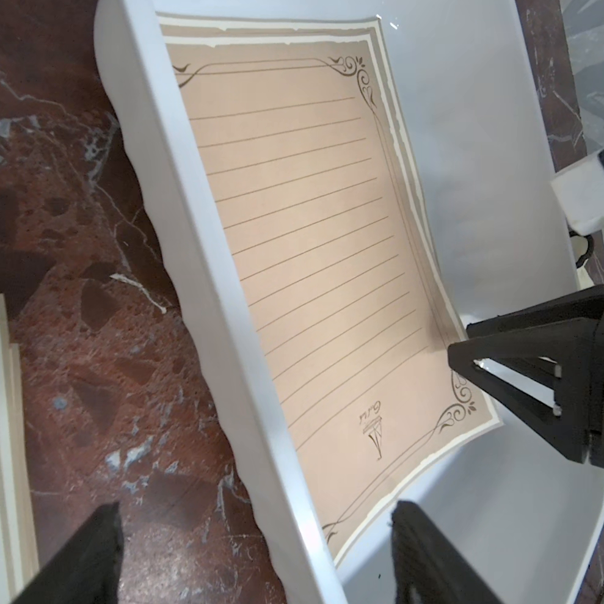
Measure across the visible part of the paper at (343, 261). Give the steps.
Physical span ≈ 26.1 cm
Edges: (267, 23), (412, 477)
Span in pixels = √((412 − 267)² + (477 − 23)²) = 477 px
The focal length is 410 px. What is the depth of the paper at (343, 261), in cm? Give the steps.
Distance from the camera = focal length × physical span ÷ span in pixels = 410 × 26.1 ÷ 477 = 22.4 cm
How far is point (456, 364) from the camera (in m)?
0.256
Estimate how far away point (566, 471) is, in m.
0.266
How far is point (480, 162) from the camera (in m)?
0.265
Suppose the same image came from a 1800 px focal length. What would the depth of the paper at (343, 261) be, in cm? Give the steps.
Distance from the camera = focal length × physical span ÷ span in pixels = 1800 × 26.1 ÷ 477 = 98.5 cm
